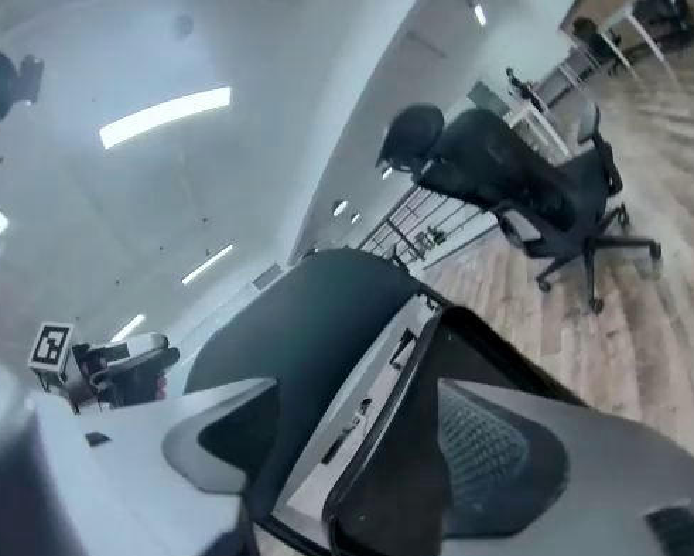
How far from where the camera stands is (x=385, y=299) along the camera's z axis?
0.370 meters

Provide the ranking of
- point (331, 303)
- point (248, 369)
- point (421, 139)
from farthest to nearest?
point (421, 139)
point (331, 303)
point (248, 369)

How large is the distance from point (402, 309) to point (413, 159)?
21.41 inches

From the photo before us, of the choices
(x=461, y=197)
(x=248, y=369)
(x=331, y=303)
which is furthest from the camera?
(x=461, y=197)

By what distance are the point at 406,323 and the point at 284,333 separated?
9.52 inches

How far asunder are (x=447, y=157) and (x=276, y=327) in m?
0.689

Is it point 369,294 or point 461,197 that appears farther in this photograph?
point 461,197

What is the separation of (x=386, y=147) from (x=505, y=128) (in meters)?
0.346

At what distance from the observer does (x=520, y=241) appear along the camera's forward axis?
771 millimetres

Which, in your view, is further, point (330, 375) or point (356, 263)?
point (356, 263)

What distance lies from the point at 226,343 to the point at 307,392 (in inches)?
5.06

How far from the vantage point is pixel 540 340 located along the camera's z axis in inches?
31.10

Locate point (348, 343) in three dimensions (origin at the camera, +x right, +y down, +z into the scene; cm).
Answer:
(0.2, 10.0, 32.0)

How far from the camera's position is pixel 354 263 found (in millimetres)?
380

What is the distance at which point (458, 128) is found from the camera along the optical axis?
18.68 inches

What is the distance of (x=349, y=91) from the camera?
2066 millimetres

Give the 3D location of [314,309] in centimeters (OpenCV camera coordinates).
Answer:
(-4.9, 4.7, 32.1)

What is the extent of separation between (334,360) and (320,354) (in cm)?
2.4

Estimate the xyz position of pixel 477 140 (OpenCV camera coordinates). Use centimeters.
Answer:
(36.0, -38.3, 47.9)

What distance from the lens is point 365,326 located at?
341 millimetres

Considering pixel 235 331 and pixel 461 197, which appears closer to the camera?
pixel 235 331

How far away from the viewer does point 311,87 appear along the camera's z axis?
222.3 cm

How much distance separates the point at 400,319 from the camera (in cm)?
39.2
